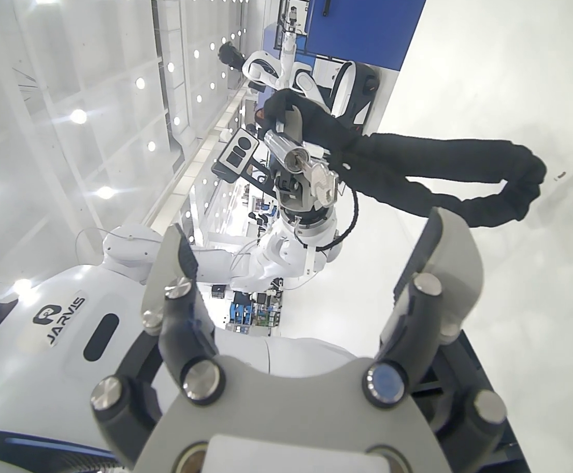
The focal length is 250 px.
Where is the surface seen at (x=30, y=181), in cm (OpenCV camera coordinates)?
(-313.3, -66.0, 278.1)

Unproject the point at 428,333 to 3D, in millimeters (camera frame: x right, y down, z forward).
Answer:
(38, 26, 68)

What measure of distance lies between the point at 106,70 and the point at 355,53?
4.169 meters

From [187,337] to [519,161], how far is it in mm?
245

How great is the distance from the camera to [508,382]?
0.253 m

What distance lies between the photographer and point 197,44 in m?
4.888

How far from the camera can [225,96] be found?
235.63 inches

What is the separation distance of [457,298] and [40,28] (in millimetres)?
4457

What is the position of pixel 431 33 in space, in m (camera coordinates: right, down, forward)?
(0.298, -0.412, 0.450)

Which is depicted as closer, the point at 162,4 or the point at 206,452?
the point at 206,452

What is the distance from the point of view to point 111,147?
12.349 ft

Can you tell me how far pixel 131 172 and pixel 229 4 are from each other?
4.677m

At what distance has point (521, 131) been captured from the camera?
264 mm

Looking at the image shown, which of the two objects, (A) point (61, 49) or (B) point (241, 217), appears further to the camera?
(B) point (241, 217)

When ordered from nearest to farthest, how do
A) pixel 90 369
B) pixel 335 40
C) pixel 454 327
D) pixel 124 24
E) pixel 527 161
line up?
pixel 454 327 → pixel 527 161 → pixel 90 369 → pixel 335 40 → pixel 124 24

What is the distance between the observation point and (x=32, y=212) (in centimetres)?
290.1

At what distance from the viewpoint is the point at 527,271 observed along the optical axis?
9.77 inches

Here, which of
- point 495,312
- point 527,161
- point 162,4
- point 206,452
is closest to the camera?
point 206,452

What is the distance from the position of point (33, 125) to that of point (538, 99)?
14.078 feet

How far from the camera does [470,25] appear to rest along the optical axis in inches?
13.72

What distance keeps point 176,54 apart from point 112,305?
5820 millimetres

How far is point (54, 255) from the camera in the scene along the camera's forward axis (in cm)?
328.4

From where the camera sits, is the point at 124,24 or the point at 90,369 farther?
the point at 124,24
